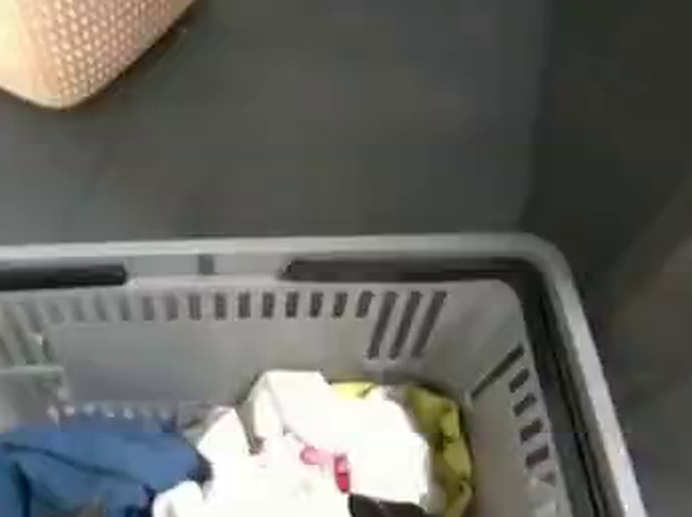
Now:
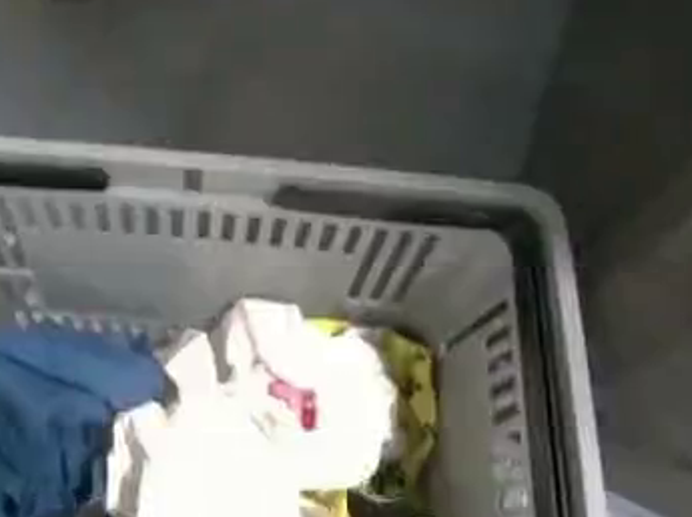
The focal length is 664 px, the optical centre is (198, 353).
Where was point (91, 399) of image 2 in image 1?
[128, 485]
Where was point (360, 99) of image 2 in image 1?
[355, 172]
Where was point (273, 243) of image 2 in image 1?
[289, 315]
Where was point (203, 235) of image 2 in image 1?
[221, 315]
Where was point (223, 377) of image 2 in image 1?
[255, 449]
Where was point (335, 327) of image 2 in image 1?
[359, 389]
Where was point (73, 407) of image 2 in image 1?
[111, 494]
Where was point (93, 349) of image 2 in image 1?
[126, 436]
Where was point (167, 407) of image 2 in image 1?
[203, 484]
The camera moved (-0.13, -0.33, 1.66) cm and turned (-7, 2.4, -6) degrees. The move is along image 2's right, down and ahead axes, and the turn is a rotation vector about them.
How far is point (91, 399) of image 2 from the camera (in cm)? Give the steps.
Same point in image 1: (128, 485)
Lens distortion: small
With the camera's turn undone = (128, 485) rotated by (7, -2.4, 6) degrees = (92, 394)
Parallax in y = 394 - 399 = -5 px, too small to triangulate
Depth ≈ 48.7 cm
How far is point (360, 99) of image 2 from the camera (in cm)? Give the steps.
Same point in image 1: (355, 172)
Lens distortion: small
With the camera's turn undone = (355, 172) rotated by (7, -2.4, 6) degrees = (355, 101)
Parallax in x = 355 - 360 = -5 px, too small to triangulate
Depth ≈ 70.4 cm
